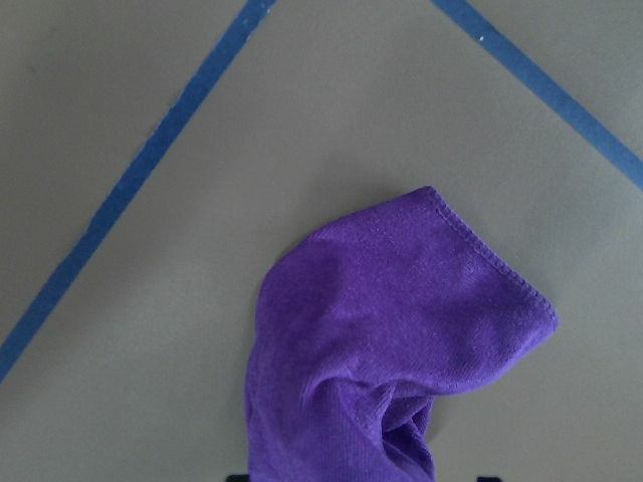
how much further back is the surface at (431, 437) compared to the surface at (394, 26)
41 mm

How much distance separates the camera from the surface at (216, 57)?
210 mm

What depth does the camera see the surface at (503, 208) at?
231 mm

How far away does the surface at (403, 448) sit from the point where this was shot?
229 mm

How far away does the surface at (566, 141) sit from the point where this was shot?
226 mm

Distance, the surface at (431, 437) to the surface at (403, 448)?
31 mm

